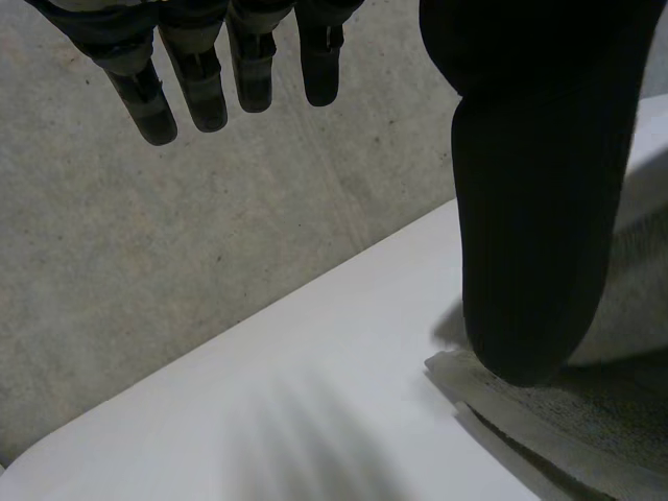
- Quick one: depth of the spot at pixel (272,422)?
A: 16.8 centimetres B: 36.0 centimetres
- B
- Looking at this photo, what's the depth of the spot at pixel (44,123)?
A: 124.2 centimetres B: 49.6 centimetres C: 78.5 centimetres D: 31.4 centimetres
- B
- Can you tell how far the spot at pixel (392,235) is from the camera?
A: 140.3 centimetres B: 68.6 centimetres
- B
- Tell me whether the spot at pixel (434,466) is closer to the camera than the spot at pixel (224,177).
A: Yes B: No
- A
